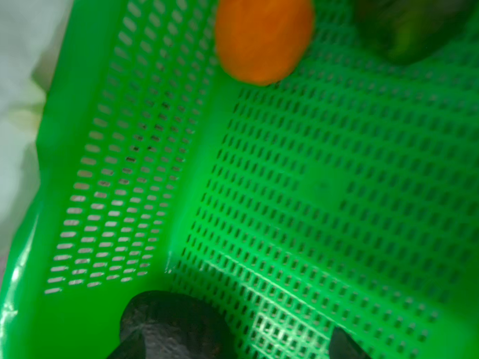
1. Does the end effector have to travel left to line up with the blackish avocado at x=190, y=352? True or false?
true
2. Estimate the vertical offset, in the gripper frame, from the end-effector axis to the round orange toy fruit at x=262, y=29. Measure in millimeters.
Shift 111 mm up.
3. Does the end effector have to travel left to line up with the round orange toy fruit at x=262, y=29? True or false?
false
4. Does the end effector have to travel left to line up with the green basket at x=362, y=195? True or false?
false
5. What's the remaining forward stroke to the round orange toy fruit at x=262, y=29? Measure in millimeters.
I'd say 94 mm.
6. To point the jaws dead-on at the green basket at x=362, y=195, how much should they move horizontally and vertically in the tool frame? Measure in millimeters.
It's 79 mm right and 29 mm up.
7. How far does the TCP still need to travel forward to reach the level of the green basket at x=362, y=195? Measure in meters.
It's 0.071 m.
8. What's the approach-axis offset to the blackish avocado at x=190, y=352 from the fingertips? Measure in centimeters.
Around 2.6 cm forward.
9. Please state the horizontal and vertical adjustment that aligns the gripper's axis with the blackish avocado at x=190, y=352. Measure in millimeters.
It's 26 mm left and 45 mm down.
